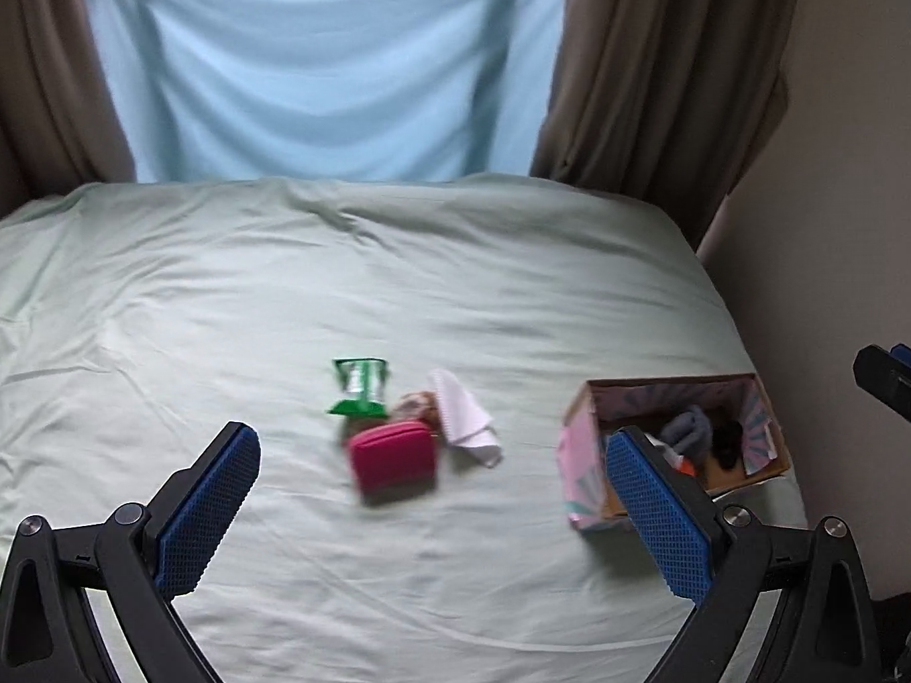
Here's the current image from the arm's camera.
Measured against the cardboard box at column 644, row 403, the pink pouch falls to the left in the image.
To place the cardboard box at column 644, row 403 at the green wet-wipe pack, the robot would have to move it horizontally to the left in the image.
